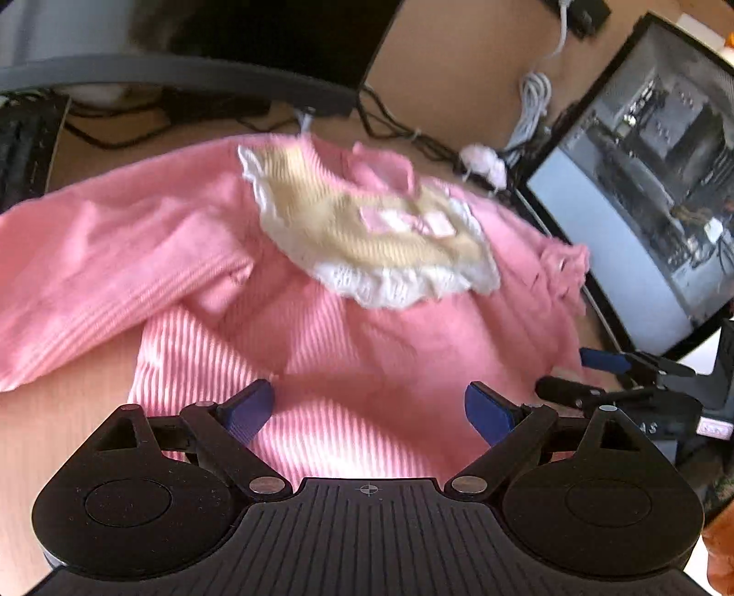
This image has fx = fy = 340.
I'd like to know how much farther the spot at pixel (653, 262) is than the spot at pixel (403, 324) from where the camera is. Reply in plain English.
I'd say 3.1 in.

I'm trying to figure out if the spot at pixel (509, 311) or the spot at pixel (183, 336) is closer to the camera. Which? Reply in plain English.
The spot at pixel (183, 336) is closer.

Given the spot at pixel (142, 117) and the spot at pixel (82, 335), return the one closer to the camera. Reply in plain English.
The spot at pixel (82, 335) is nearer.

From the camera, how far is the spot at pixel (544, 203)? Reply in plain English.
Close to 17.1 in.

